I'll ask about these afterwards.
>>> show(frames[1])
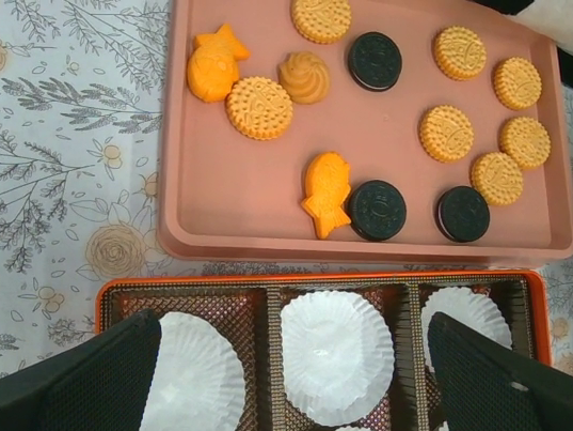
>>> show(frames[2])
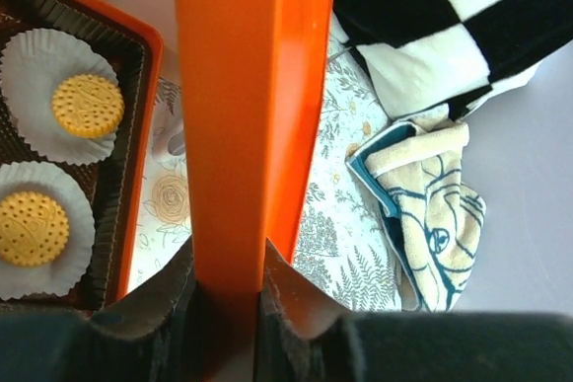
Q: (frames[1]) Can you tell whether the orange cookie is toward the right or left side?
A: right
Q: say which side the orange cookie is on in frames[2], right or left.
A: left
